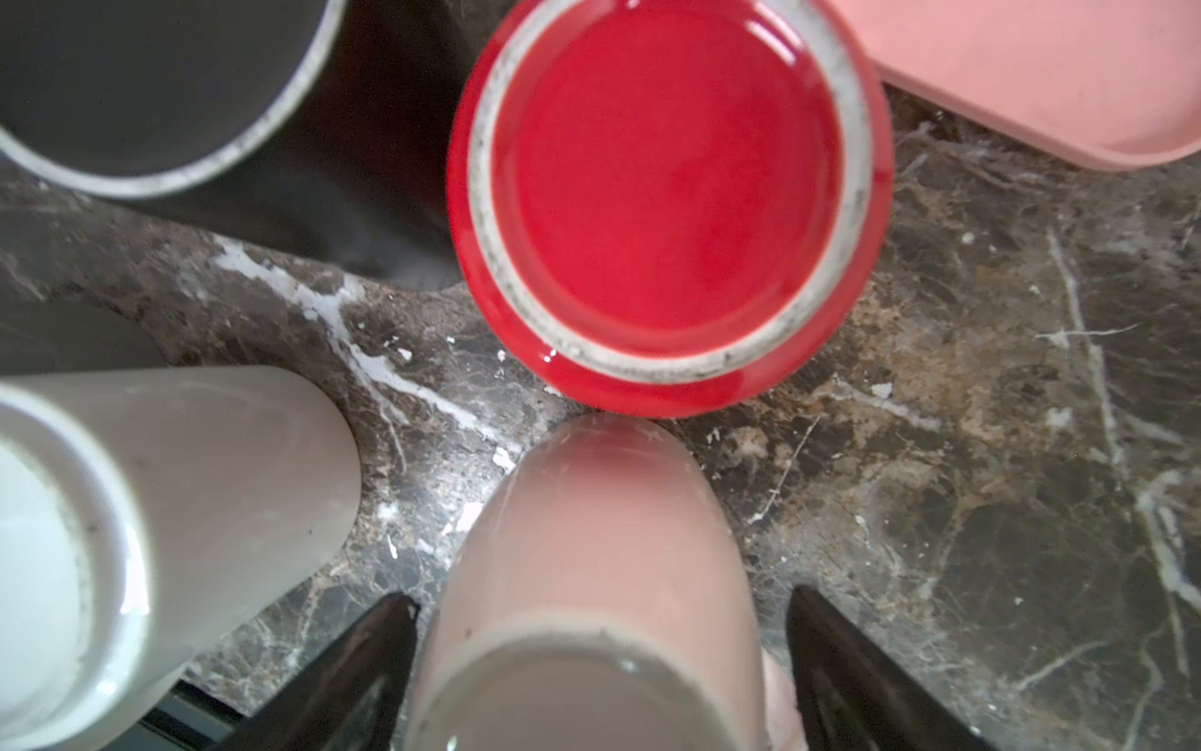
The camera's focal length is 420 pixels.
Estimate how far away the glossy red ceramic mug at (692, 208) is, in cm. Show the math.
Actual size: about 7.8 cm
Edge pixels: (450, 208), (890, 208)
Size in the image = 890 - 450 = 440 px
Distance from the camera = focal length * actual size / size in the image = 420 * 7.8 / 440 = 7.4 cm
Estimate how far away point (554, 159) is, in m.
0.076
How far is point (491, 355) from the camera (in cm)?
16.4
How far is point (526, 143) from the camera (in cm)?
7.6
